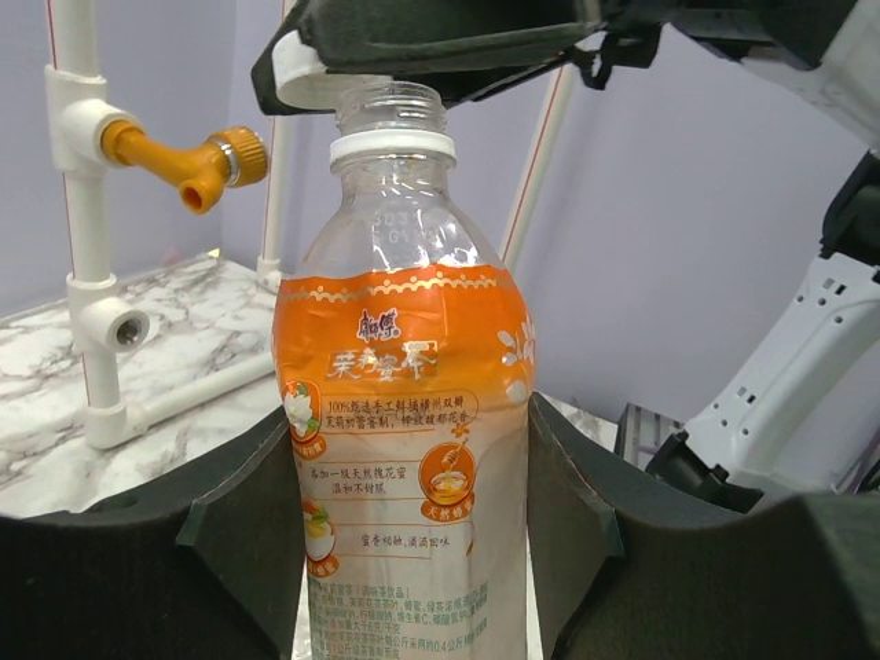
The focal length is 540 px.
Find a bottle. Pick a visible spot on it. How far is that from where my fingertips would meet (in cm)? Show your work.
Where the fingertips would meet: at (420, 405), depth ≈ 14.9 cm
Bottle: at (406, 413), depth ≈ 10.4 cm
Ahead = object depth - fingertip depth = 10.4 - 14.9 = -4.5 cm
Right of the fingertips ≈ -0.1 cm
Down from the fingertips ≈ -0.4 cm
Straight-line distance = sqrt(ahead^2 + right^2 + down^2) = sqrt((-4.5)^2 + (-0.1)^2 + (-0.4)^2) = 4.5 cm
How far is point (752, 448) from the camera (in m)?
0.431
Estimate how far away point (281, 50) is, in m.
0.134
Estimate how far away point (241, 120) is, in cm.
85.1
